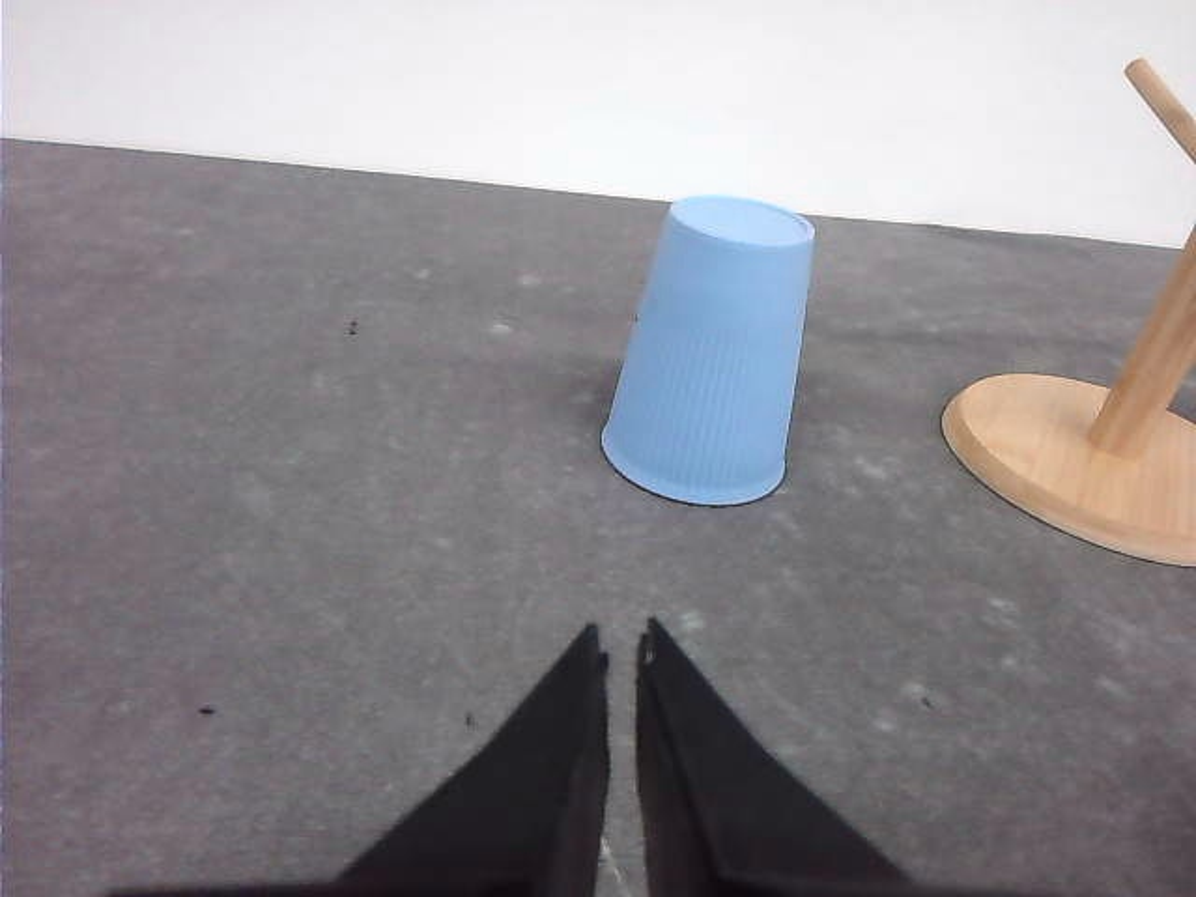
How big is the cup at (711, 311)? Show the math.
True size ≈ 12.7 cm
Endpoints: (686, 502), (727, 196)
Apparent size = √((727 - 686)² + (502 - 196)²) = 309 px
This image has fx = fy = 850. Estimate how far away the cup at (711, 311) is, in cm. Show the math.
Distance from the camera = focal length × true size / apparent size = 850 × 12.7 / 309 = 34.9 cm
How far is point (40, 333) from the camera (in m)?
0.406
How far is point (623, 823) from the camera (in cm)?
23.0
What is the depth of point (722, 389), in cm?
33.6
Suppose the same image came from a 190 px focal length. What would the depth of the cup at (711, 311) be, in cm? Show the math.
Distance from the camera = focal length × true size / apparent size = 190 × 12.7 / 309 = 7.8 cm
